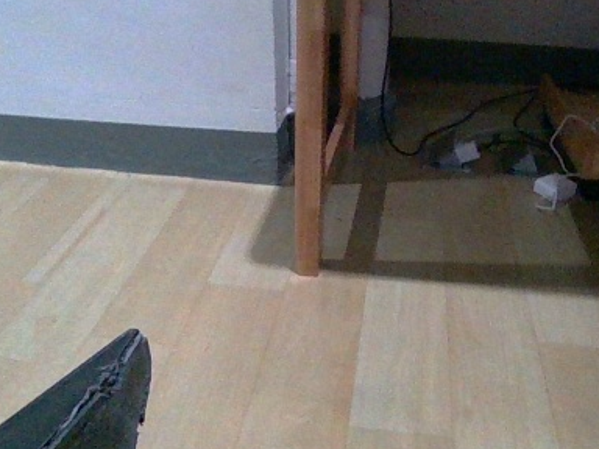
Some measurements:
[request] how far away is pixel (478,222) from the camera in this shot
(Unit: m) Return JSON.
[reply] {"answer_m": 1.125}
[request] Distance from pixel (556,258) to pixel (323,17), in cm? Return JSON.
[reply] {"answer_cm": 56.5}
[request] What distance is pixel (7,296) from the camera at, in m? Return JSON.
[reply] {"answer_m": 0.942}
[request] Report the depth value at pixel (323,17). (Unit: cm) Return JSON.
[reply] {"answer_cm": 78.8}
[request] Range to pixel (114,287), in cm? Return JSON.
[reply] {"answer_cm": 96.3}
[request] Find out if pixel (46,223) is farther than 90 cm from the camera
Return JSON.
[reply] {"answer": true}
